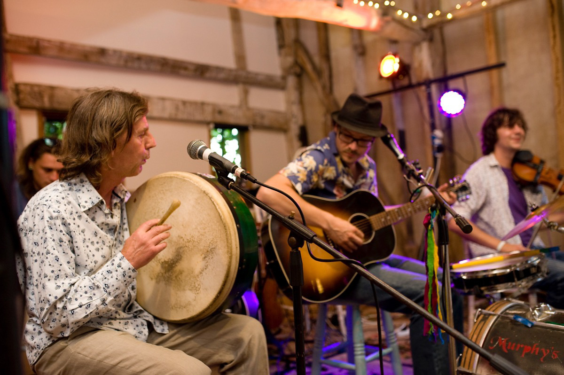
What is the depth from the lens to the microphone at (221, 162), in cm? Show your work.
Edge pixels: (190, 141), (253, 183)
Actual size parallel to the image plane: about 25.8 cm
Size in pixels = sqrt((253 - 190)^2 + (183 - 141)^2) = 76 px
Focal length: about 460 px
Distance from the camera = focal length * actual size / size in pixels = 460 * 25.8 / 76 = 156.2 cm
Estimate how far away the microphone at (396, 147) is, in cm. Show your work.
Edge pixels: (381, 129), (410, 166)
Actual size parallel to the image plane: about 23.6 cm
Size in pixels = sqrt((410 - 381)^2 + (166 - 129)^2) = 47 px
Distance from the camera = focal length * actual size / size in pixels = 460 * 23.6 / 47 = 231.0 cm
